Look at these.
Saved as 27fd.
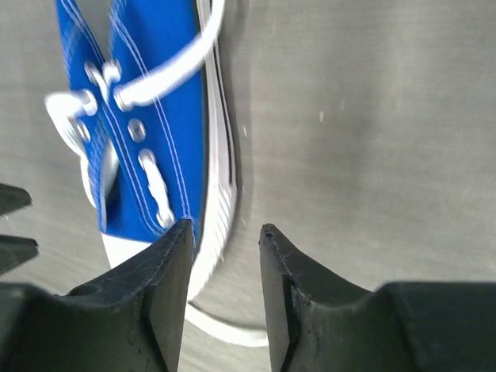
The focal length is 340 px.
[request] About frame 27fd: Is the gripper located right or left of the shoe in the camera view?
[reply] right
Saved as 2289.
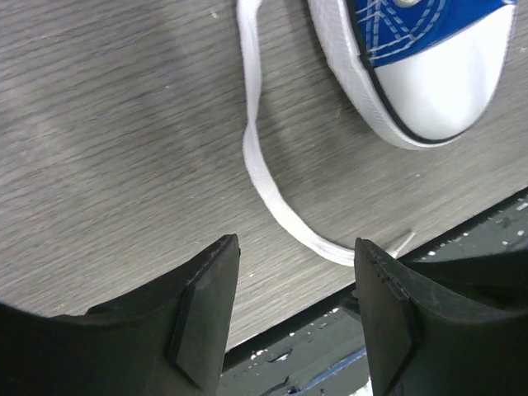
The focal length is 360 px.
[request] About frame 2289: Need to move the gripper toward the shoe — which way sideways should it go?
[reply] right
